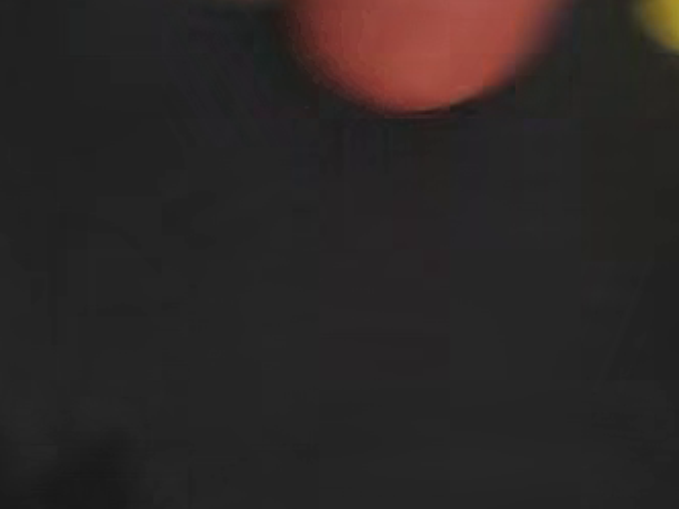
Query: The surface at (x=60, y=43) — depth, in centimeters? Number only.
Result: 36.4
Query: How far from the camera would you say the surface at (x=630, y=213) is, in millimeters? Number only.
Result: 384
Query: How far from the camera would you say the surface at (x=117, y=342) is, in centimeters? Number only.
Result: 31.4
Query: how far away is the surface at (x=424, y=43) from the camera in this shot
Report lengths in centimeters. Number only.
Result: 33.8
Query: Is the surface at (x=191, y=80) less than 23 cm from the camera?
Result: no
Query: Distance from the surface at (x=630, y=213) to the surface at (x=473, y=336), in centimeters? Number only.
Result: 8.7
